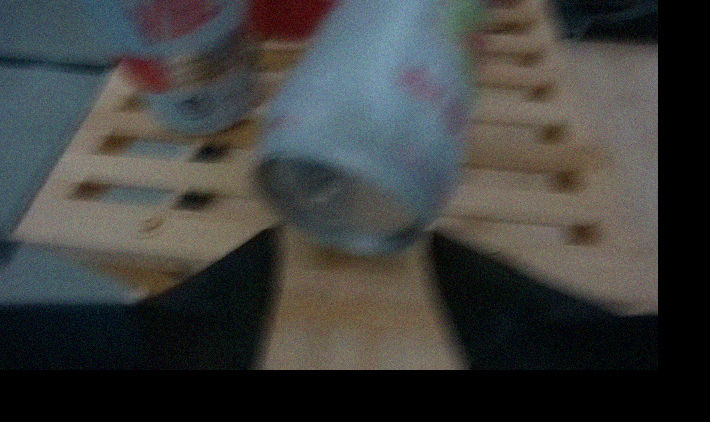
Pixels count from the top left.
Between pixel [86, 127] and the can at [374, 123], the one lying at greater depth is pixel [86, 127].
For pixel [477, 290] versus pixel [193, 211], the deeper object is pixel [193, 211].
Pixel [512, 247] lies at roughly 12.9 cm from the camera.
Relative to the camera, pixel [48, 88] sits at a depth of 161.7 cm.
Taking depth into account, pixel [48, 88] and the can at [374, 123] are 212.7 cm apart.
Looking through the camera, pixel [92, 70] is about 168.1 cm away.
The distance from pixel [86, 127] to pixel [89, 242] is 6.3 cm.
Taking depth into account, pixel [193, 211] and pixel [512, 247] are 12.9 cm apart.
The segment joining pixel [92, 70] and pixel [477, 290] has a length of 213.0 cm.
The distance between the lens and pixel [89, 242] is 13.3 cm.
